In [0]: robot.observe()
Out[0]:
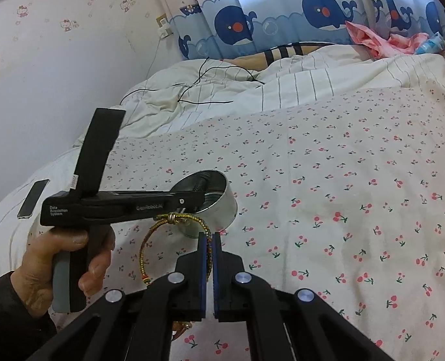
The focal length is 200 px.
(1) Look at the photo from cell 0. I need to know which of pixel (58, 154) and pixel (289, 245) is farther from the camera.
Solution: pixel (58, 154)
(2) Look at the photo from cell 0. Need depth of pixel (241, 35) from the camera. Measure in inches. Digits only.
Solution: 32.8
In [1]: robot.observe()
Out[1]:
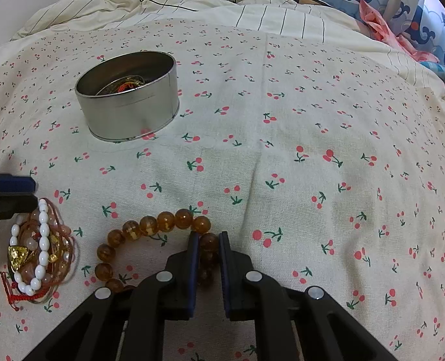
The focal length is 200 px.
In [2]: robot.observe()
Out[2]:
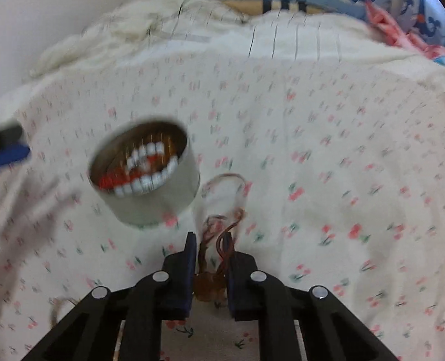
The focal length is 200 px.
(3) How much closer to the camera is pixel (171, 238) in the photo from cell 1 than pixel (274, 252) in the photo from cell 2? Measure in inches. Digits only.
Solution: 0.9
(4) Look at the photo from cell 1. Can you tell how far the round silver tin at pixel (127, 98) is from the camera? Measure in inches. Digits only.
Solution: 5.0
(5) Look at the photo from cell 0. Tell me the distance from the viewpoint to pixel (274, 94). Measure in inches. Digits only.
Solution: 22.2
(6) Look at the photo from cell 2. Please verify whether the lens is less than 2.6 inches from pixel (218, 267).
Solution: no
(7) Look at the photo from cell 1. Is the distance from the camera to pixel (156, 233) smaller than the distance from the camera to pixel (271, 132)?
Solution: yes
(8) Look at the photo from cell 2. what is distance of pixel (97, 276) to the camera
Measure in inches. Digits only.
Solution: 5.0
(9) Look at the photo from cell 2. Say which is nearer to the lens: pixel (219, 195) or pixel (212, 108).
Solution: pixel (219, 195)
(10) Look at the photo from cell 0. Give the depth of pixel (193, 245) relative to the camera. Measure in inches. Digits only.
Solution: 10.4
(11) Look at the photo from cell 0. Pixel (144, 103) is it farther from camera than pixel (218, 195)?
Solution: yes
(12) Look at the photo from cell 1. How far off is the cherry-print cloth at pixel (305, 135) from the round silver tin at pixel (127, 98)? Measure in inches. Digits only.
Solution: 5.8
